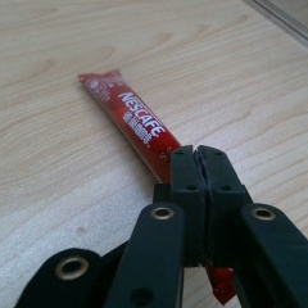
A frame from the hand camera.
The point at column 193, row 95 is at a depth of 175 mm.
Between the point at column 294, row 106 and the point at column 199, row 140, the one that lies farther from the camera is the point at column 294, row 106.
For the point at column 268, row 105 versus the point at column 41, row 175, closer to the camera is the point at column 41, row 175.
